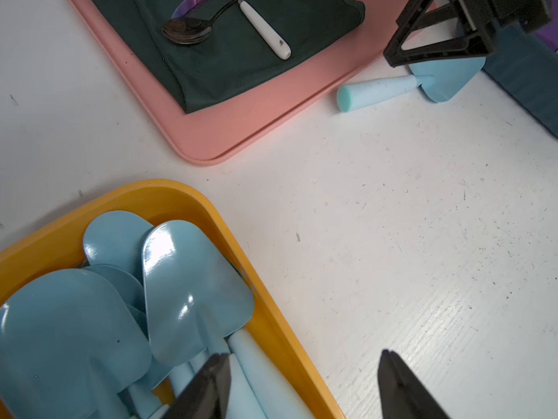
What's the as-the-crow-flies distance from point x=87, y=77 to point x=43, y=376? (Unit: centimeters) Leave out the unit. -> 25.7
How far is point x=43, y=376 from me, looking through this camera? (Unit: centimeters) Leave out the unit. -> 17.5
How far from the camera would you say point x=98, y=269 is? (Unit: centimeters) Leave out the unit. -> 19.7
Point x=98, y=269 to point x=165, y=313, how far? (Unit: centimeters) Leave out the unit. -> 5.4
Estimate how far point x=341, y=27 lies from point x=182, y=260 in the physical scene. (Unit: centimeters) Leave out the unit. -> 30.3
